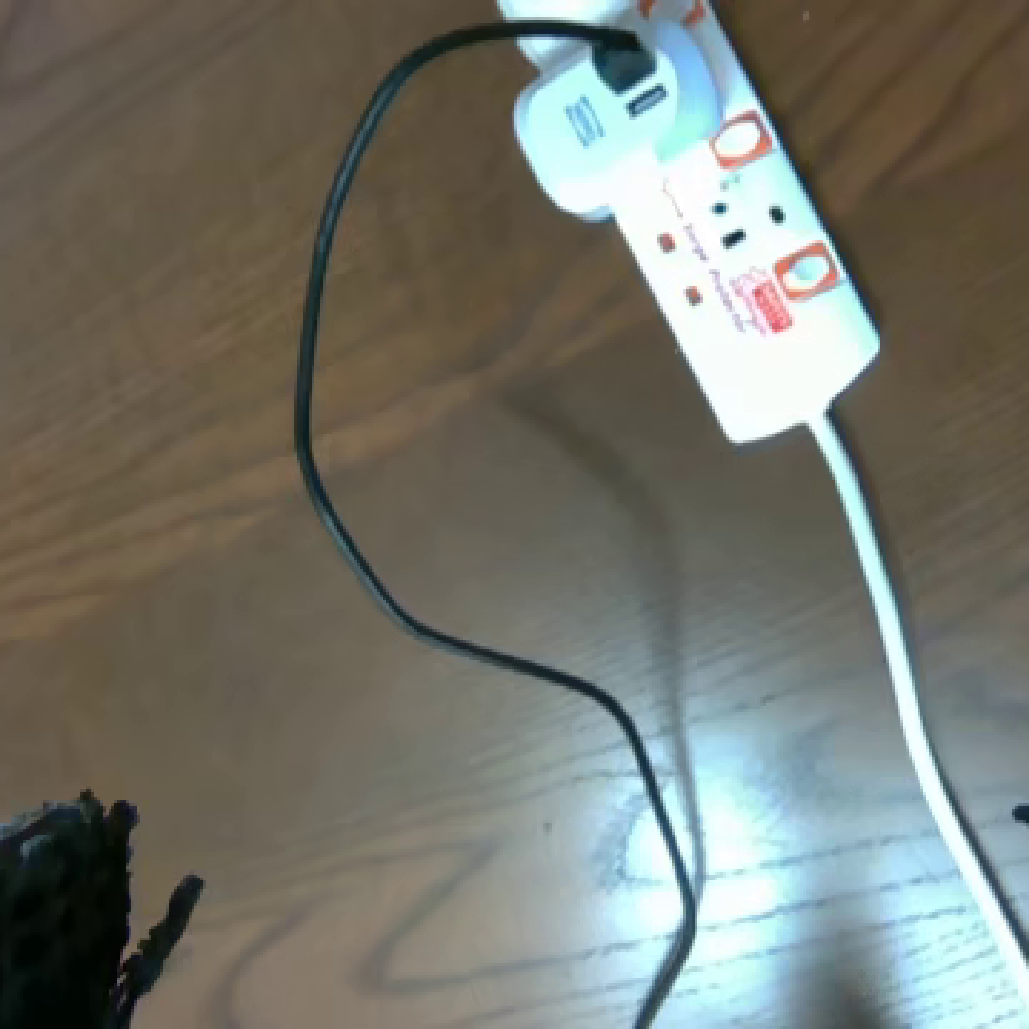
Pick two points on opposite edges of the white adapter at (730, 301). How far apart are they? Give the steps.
Actual size ≈ 14.1 cm
Edge pixels: (613, 71), (795, 427)
Size in the image = √((795 − 613)² + (427 − 71)²) = 400 px
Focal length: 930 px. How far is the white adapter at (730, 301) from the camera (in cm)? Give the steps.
Distance = focal length × actual size / size in the image = 930 × 14.1 / 400 = 32.8 cm
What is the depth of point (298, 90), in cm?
40.3
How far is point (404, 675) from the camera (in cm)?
42.8
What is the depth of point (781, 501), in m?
0.38
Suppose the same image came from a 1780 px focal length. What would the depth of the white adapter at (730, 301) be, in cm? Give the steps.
Distance = focal length × actual size / size in the image = 1780 × 14.1 / 400 = 62.7 cm
